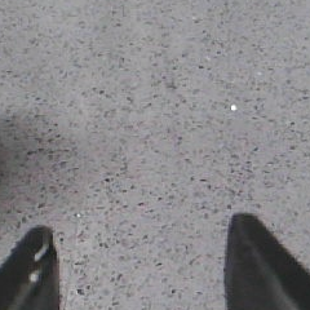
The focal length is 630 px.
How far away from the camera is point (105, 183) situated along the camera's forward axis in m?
0.321

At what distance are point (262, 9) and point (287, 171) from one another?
13.1 centimetres

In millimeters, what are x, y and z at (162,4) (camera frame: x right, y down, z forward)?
(5, -99, 413)

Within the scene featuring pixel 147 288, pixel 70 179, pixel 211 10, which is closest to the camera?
pixel 147 288

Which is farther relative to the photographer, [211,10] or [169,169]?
[211,10]

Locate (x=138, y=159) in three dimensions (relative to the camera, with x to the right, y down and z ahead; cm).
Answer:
(-0.8, 0.2, 33.1)

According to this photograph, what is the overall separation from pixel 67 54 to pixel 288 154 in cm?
14.5

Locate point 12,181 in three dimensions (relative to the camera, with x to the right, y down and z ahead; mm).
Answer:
(-72, 13, 322)

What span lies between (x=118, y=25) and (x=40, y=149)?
0.356ft

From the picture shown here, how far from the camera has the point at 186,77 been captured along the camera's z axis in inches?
14.53

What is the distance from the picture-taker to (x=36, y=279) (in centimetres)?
9.3

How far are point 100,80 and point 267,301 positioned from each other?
29.2 cm

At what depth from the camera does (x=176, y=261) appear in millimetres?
295

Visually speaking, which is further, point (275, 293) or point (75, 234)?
point (75, 234)

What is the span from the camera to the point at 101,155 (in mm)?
333

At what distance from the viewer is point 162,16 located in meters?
0.405

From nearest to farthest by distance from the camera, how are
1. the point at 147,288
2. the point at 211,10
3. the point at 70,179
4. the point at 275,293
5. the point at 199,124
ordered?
the point at 275,293
the point at 147,288
the point at 70,179
the point at 199,124
the point at 211,10

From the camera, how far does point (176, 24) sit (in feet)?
1.314

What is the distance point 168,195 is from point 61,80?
101 millimetres

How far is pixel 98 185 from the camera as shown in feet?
1.052

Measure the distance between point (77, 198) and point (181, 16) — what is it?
153 mm

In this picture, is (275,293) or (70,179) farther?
(70,179)

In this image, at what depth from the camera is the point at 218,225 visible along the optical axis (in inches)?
12.07
